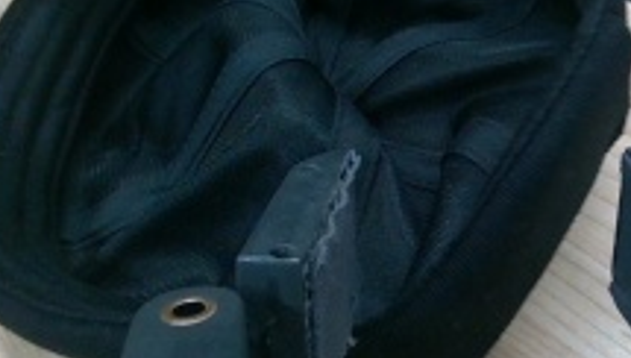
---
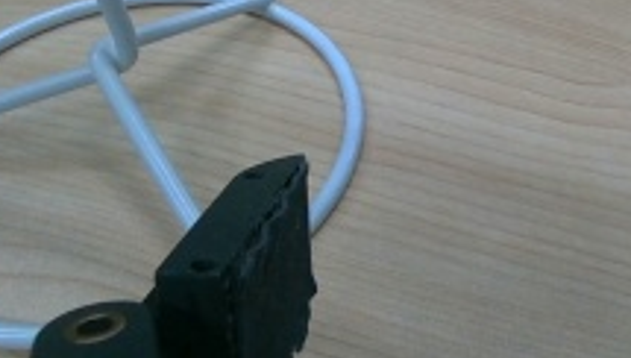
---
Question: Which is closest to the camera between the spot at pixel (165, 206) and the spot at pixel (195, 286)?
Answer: the spot at pixel (195, 286)

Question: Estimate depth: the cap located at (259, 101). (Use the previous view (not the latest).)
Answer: ~182 millimeters

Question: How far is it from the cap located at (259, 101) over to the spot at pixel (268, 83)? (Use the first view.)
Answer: ~6 millimeters

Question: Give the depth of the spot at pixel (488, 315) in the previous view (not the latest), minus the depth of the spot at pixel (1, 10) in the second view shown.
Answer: -121 millimeters

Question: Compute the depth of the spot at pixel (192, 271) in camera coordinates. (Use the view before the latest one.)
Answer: ~184 millimeters

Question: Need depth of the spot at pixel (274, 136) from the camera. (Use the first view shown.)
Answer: ~174 millimeters

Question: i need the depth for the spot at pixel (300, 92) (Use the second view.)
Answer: ~202 millimeters

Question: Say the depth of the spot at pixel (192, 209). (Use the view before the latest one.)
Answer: ~184 millimeters

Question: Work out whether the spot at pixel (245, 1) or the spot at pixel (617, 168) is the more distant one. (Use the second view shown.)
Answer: the spot at pixel (245, 1)

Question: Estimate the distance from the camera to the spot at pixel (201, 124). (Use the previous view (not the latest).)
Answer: ~196 millimeters

